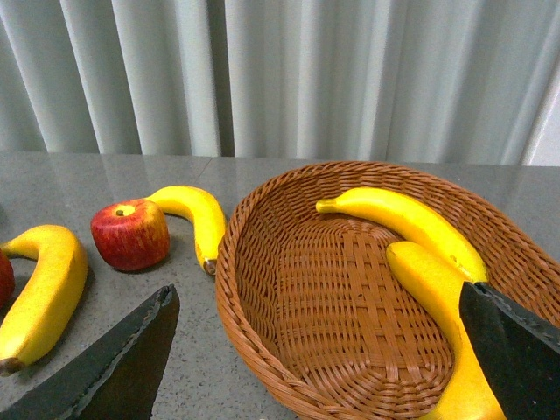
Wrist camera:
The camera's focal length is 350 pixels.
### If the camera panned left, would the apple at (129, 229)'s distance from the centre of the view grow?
No.

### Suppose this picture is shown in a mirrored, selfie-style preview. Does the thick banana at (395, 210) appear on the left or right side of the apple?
Left.

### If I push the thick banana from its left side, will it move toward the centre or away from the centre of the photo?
Away from the centre.

